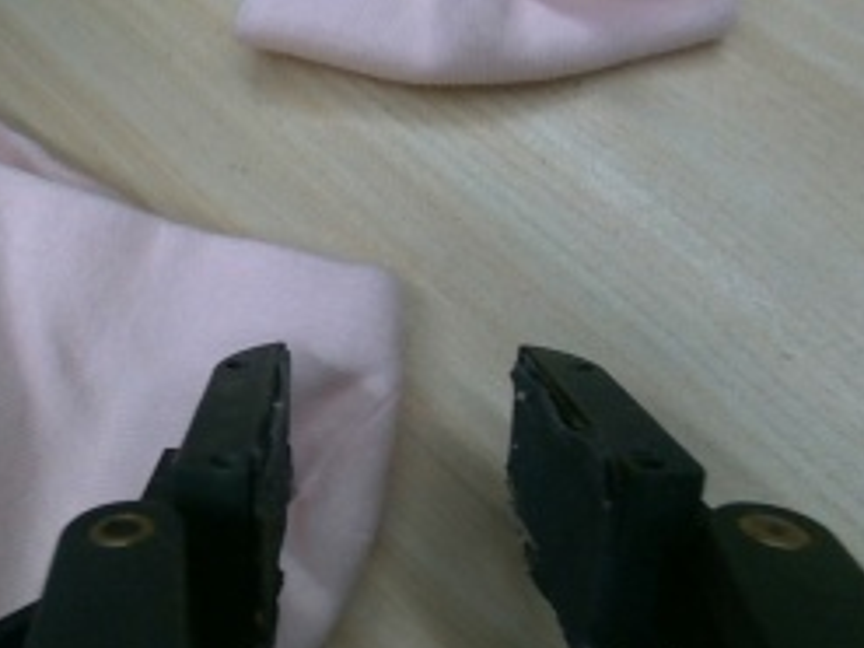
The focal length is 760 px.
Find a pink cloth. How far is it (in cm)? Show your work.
Pixel: (421, 12)
Endpoints: (243, 12), (732, 12)
Apparent span = 732 - 243 = 489 px
True span ≈ 7.9 cm
Depth = focal length · true span / apparent span = 760 · 7.9 / 489 = 12.3 cm
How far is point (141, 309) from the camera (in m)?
0.117
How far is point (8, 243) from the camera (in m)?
0.119
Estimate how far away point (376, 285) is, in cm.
12.0
